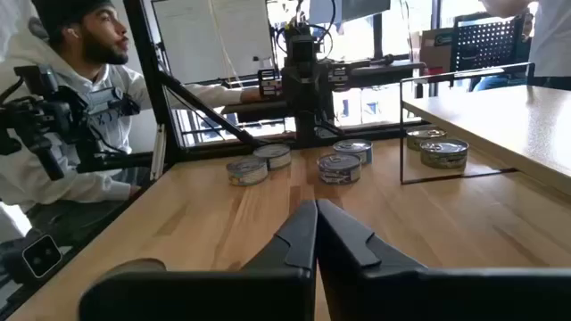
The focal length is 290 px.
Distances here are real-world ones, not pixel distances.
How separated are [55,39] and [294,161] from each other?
0.63 m

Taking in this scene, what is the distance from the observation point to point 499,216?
0.39 meters

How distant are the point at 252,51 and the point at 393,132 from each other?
5.843 ft

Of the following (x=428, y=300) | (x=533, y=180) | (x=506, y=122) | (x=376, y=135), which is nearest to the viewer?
(x=428, y=300)

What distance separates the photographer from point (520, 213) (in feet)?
1.28

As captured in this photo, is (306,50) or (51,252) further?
(306,50)

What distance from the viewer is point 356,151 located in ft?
1.98

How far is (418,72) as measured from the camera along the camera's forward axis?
1165 millimetres

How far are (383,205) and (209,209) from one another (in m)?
0.29

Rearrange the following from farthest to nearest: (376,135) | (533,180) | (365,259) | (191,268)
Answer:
1. (376,135)
2. (533,180)
3. (191,268)
4. (365,259)

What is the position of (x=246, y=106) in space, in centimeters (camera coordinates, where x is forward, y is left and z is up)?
(74.7, 11.5, 14.1)

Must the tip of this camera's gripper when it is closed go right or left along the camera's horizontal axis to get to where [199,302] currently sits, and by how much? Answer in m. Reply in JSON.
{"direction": "left", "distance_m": 0.022}

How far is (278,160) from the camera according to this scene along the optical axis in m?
0.64

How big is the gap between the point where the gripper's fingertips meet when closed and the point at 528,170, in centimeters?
19.7

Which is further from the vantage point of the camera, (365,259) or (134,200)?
(134,200)

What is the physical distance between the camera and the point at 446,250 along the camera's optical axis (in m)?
0.34

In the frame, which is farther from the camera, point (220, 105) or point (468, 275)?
point (220, 105)

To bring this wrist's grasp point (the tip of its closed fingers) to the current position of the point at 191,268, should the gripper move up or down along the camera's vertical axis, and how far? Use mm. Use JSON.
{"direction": "down", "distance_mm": 118}

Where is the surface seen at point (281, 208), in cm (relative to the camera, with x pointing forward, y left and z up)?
(48.4, 1.6, -7.8)

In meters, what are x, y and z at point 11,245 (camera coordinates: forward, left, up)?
(0.371, 0.362, -0.109)

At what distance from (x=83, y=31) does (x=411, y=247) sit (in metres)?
0.83

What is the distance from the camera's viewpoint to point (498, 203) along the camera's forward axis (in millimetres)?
421

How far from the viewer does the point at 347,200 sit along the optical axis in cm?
48.4

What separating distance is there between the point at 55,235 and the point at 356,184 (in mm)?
475

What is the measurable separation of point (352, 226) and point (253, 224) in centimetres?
38.6

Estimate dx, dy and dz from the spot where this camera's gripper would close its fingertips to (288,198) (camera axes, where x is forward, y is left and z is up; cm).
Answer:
(40.6, 1.5, -4.7)

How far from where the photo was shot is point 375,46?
149.2cm
